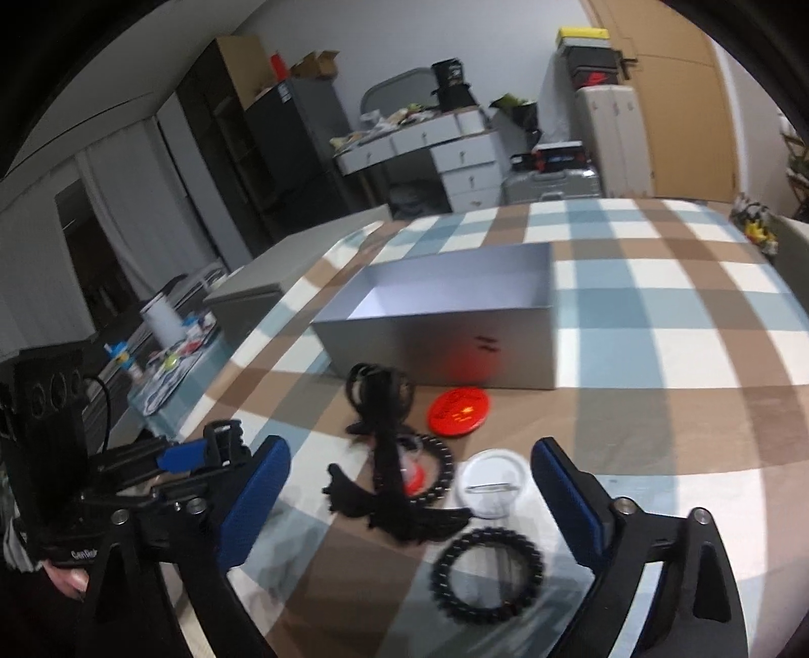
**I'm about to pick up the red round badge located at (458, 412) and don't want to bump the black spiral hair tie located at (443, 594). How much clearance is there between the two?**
Around 0.064 metres

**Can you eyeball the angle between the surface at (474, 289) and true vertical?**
Around 4°

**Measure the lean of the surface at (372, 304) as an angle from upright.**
Around 1°

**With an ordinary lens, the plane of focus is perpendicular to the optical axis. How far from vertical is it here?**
Around 31°

